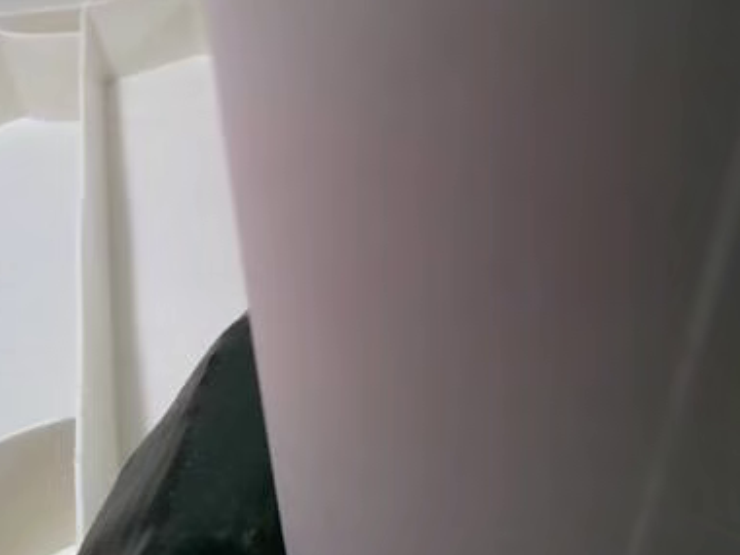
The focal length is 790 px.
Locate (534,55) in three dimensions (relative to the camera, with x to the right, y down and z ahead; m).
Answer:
(0.009, -0.012, 0.042)

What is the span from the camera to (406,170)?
4.8cm

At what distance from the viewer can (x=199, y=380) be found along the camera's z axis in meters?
0.07

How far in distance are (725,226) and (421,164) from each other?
1.9 centimetres

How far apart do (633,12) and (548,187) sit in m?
0.01

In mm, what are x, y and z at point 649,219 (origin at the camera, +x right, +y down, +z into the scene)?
(17, -4, 47)

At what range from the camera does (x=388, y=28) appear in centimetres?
4.5

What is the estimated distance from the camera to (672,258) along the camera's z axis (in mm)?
48

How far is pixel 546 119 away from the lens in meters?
0.04

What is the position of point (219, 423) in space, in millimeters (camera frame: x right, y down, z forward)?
(-12, 12, 65)

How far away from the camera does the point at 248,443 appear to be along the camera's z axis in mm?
64

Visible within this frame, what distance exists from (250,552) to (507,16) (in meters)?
0.04

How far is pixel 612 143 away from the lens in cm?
4.4

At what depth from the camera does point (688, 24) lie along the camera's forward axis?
0.131ft

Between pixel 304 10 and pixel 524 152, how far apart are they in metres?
0.02

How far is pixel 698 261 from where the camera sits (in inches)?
1.88

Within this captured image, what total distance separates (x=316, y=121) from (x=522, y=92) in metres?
0.01

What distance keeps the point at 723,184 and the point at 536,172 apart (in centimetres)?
1.1
